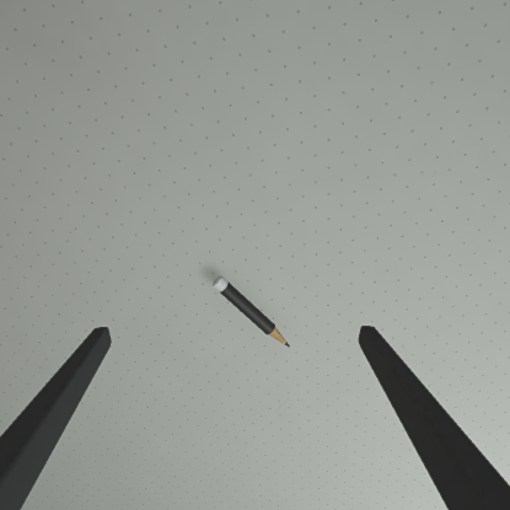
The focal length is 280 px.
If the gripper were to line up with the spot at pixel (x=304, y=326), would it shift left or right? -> right
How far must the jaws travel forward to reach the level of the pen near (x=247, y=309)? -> ~4 in
